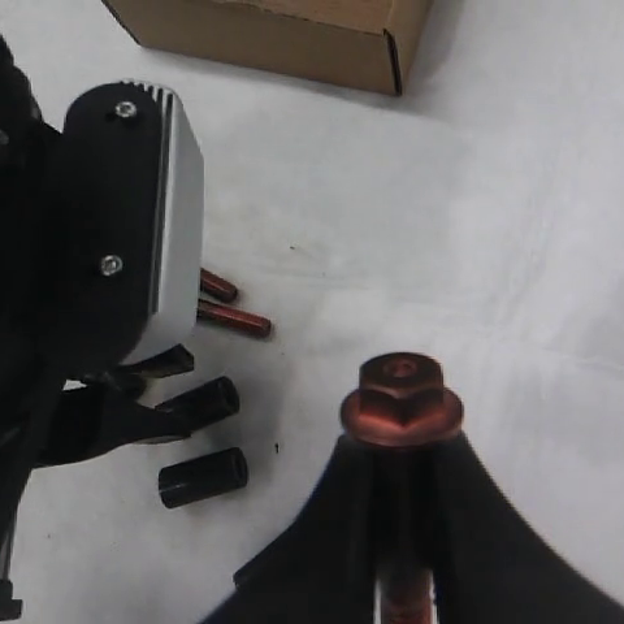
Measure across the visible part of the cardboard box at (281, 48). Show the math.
Actual size ~ 14.1 cm
Edges: (144, 48), (416, 48)
Size in pixels = 416 - 144 = 272 px
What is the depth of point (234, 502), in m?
0.278
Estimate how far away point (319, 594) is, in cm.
7.0
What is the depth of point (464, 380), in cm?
28.0
